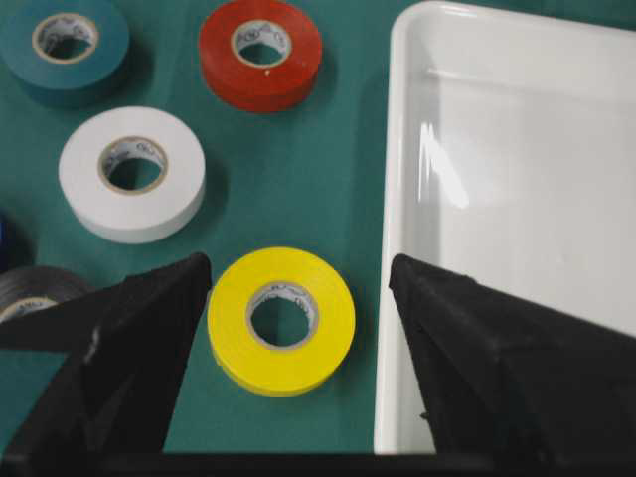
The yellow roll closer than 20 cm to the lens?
no
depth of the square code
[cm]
no square code in this image
